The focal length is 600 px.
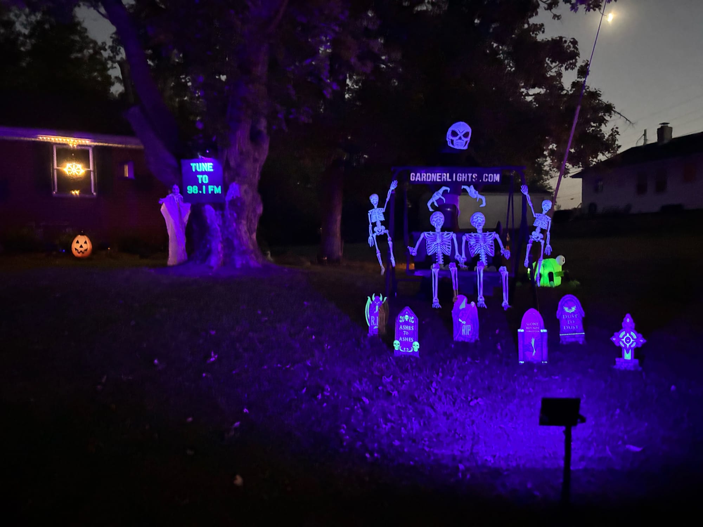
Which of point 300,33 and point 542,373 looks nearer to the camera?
point 542,373

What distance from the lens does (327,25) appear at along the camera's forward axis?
11.4 meters

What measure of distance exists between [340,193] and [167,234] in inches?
273

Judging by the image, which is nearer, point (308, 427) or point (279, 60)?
point (308, 427)

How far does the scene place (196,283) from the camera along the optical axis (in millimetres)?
9953

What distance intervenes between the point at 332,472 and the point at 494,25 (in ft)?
44.8

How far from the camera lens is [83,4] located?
12.3 metres

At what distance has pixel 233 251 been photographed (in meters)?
12.6

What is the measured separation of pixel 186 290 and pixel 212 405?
4.39 metres

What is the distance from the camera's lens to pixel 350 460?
4.57 metres

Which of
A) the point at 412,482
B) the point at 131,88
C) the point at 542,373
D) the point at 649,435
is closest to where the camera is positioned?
the point at 412,482

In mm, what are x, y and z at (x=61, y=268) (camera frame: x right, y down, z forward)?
(-5803, 102, 12078)

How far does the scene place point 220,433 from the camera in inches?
188

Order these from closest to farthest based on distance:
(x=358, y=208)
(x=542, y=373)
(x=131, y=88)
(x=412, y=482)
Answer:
(x=412, y=482)
(x=542, y=373)
(x=131, y=88)
(x=358, y=208)

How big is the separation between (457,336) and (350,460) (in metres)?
2.95

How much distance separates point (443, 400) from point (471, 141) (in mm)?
10268

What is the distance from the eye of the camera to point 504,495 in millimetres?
4117

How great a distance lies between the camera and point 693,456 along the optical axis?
4.73 metres

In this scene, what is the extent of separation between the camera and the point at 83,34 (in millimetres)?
31031

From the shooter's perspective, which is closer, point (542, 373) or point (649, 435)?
point (649, 435)

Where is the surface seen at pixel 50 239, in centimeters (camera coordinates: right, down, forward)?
(-936, -76, 1878)

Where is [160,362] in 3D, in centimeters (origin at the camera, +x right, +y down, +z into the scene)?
(-192, 100, 606)

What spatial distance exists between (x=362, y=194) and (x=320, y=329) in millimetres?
12494
